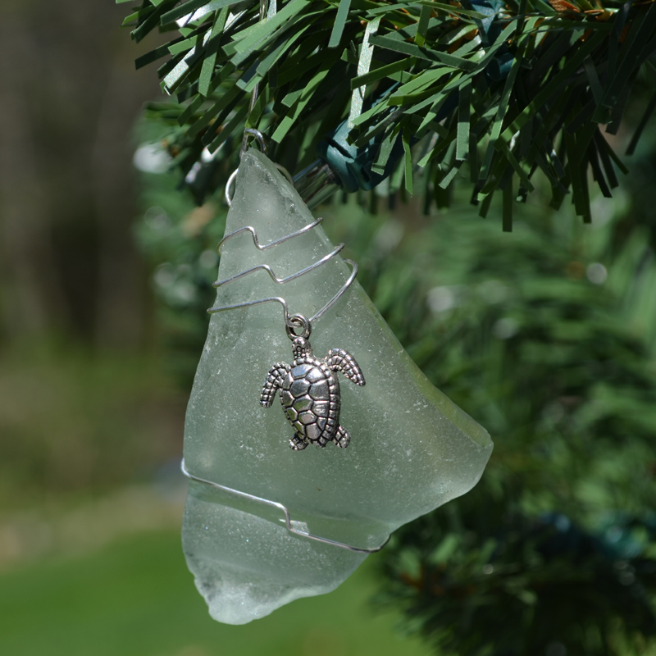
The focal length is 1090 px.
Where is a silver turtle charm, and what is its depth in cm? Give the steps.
Pixel: (311, 390)
Opposite edges: (299, 315), (322, 448)
Size in the image = sqrt((322 - 299)^2 + (448 - 315)^2) = 135 px
Actual size ≈ 2.3 cm
Depth = focal length * actual size / size in the image = 1090 * 2.3 / 135 = 18.6 cm
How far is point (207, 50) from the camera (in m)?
0.180
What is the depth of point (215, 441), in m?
0.193
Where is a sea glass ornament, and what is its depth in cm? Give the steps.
Pixel: (255, 435)
Opposite edges: (265, 157), (314, 593)
Size in the image = sqrt((314 - 265)^2 + (593 - 157)^2) = 439 px
Actual size ≈ 7.7 cm
Depth = focal length * actual size / size in the image = 1090 * 7.7 / 439 = 19.1 cm
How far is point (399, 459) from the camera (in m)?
0.187
